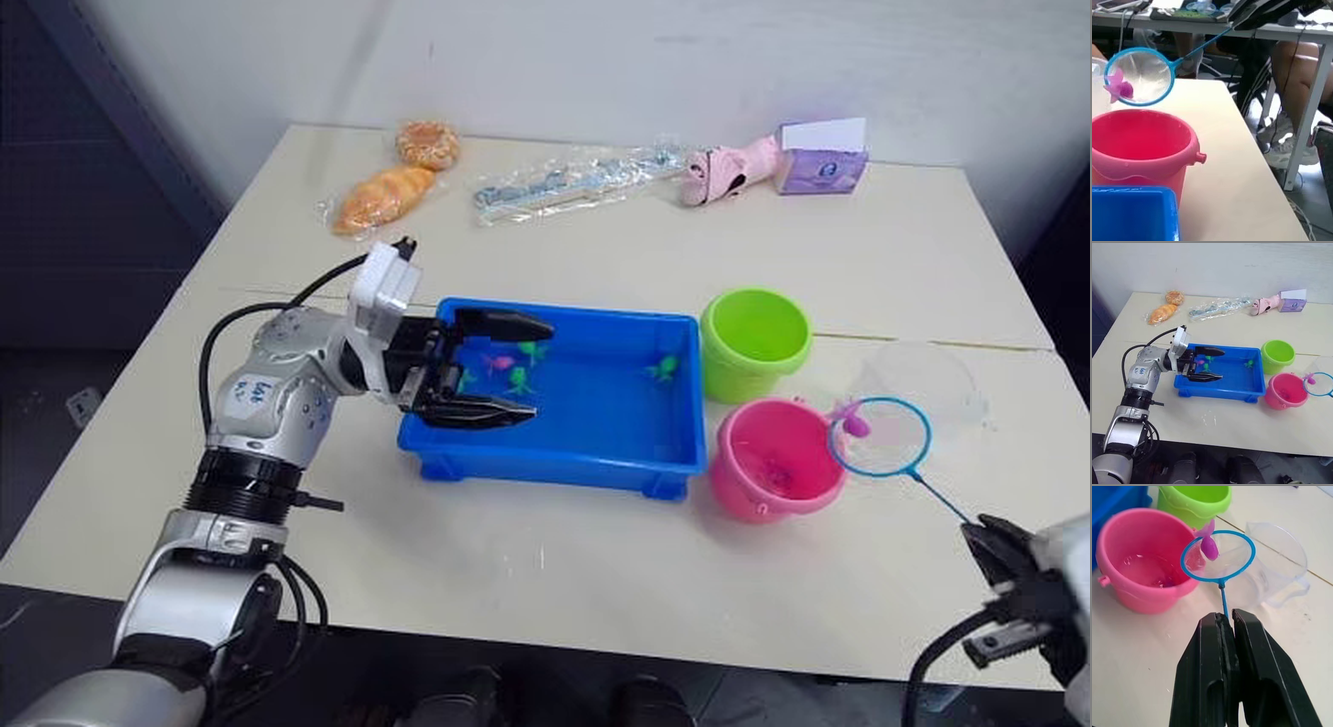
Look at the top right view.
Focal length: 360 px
<question>how much farther is pixel (1138,1) compared to pixel (1287,0)</question>
<answer>Just about 908 millimeters.</answer>
<question>Estimate how far from the lens pixel (1318,90) is.</question>
<answer>Pixel (1318,90) sits about 1353 millimeters away.</answer>
<question>How far does the camera sit from pixel (1199,212)?</question>
<answer>371 millimeters from the camera.</answer>
<question>What is the direct line distance between pixel (1134,168) and pixel (1202,149)?</question>
<answer>205 millimeters</answer>
<question>Tell me the distance between pixel (1199,212) and pixel (1114,193).</question>
<answer>I get 131 millimeters.</answer>
<question>Measure pixel (1138,1) to pixel (1287,0), straight line.</question>
<answer>approx 1017 millimeters</answer>
<question>depth from camera for pixel (1114,193)</question>
<answer>Depth: 263 millimeters.</answer>
